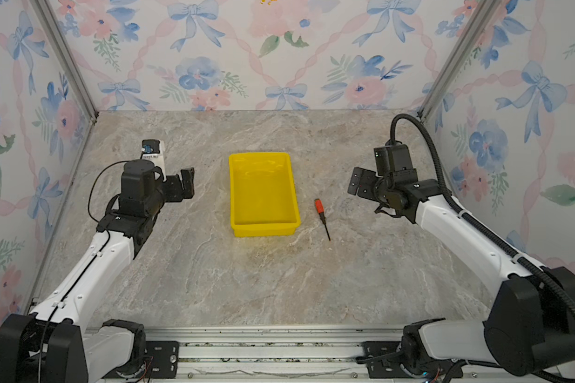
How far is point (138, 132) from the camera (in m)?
1.17
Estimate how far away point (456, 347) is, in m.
0.56
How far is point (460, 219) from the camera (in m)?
0.54
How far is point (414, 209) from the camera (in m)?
0.60
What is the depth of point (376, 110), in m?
1.24
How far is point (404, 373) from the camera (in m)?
0.74
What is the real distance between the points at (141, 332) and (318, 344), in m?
0.40
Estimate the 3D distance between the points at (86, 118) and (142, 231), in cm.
77.6
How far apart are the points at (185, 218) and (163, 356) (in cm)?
33.6
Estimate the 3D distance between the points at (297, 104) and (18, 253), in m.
0.94
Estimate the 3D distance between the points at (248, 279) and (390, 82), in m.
0.79
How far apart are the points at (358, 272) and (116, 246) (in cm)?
61.7
